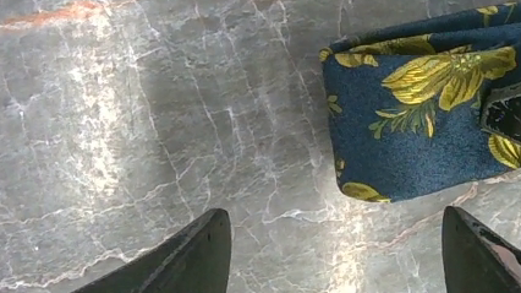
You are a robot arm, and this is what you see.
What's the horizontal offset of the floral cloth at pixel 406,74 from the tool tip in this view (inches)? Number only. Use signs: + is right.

0.8

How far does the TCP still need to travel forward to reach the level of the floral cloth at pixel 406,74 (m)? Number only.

0.034

